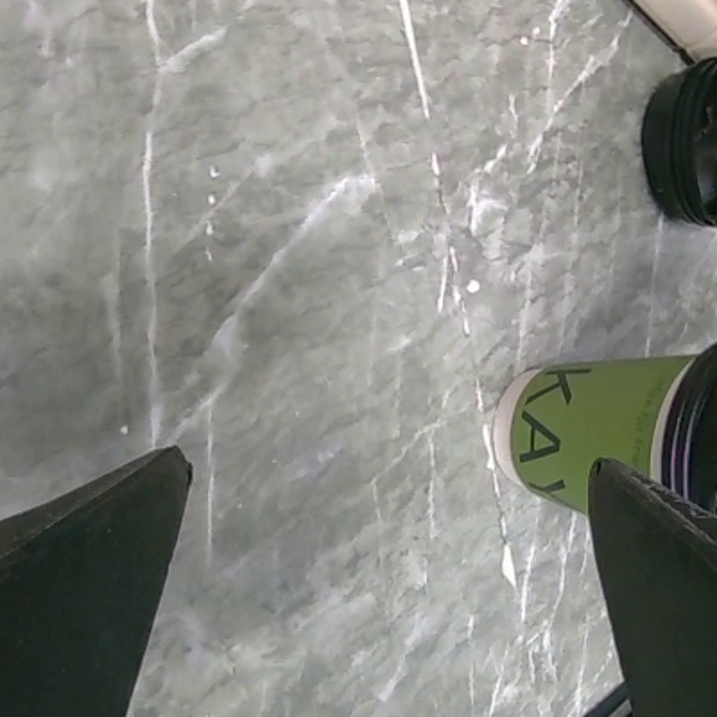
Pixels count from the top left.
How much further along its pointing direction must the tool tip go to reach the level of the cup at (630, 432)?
7.7 cm
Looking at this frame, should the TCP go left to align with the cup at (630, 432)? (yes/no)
no
